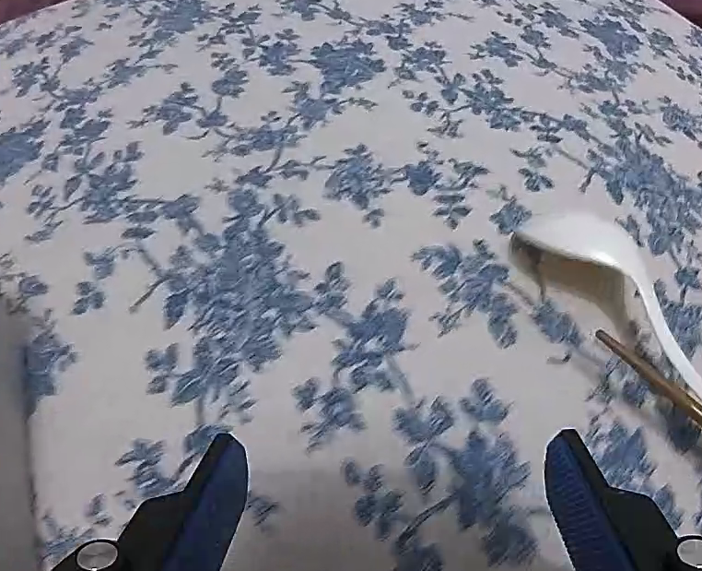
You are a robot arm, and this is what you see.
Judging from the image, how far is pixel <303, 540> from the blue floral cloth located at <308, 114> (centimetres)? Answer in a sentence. Going straight from pixel <303, 540> to the blue floral cloth located at <308, 114> covers 23.4 centimetres.
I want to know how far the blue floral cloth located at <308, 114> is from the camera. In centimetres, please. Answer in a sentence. Seen from the camera, the blue floral cloth located at <308, 114> lies at a depth of 32.0 centimetres.
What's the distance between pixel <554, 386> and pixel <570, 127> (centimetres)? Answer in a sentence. The direct distance between pixel <554, 386> and pixel <570, 127> works out to 18.0 centimetres.
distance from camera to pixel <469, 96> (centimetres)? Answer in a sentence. In this image, the depth of pixel <469, 96> is roughly 33.3 centimetres.
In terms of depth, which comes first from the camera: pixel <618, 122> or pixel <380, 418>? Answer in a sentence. For pixel <618, 122> versus pixel <380, 418>, closer to the camera is pixel <380, 418>.
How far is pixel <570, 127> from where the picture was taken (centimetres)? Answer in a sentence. In this image, the depth of pixel <570, 127> is roughly 31.4 centimetres.
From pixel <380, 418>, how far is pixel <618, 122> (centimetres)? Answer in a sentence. The distance of pixel <380, 418> from pixel <618, 122> is about 24.8 centimetres.
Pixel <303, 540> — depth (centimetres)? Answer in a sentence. The distance between the camera and pixel <303, 540> comes out to 17.5 centimetres.
